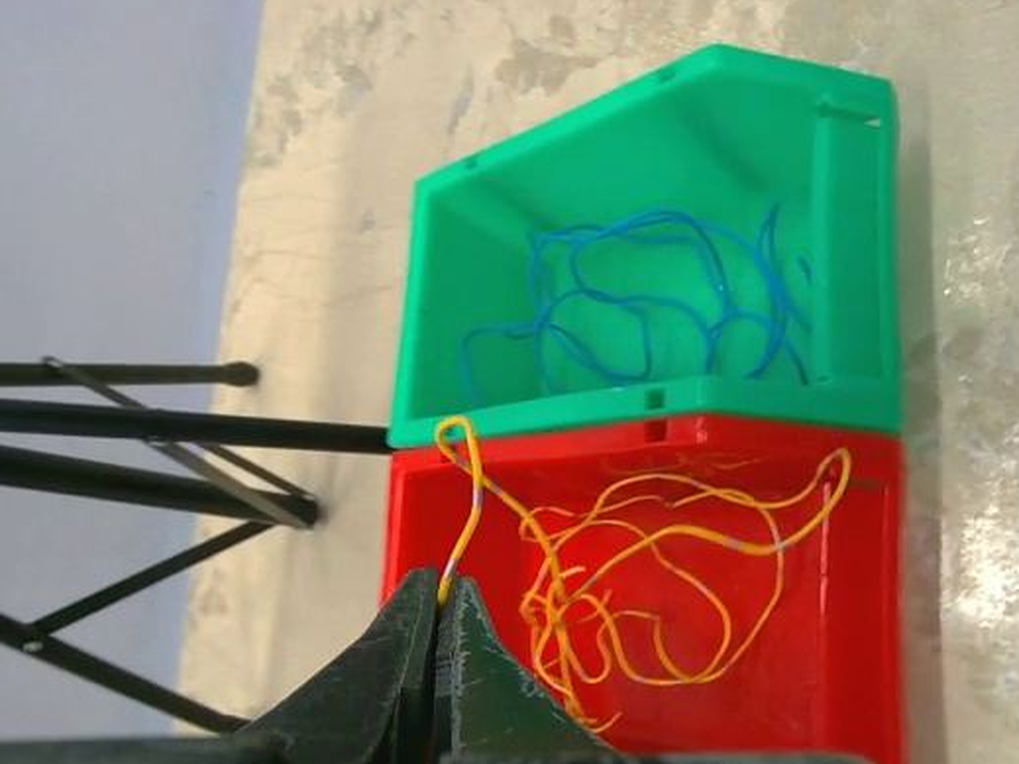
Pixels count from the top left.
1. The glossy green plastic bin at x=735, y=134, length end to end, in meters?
close to 0.182 m
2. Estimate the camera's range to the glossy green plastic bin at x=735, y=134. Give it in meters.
It's about 0.266 m away.
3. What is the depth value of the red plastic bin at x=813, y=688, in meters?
About 0.222 m from the camera.
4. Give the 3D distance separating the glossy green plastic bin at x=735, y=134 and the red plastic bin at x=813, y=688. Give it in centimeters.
It's about 18.6 cm.
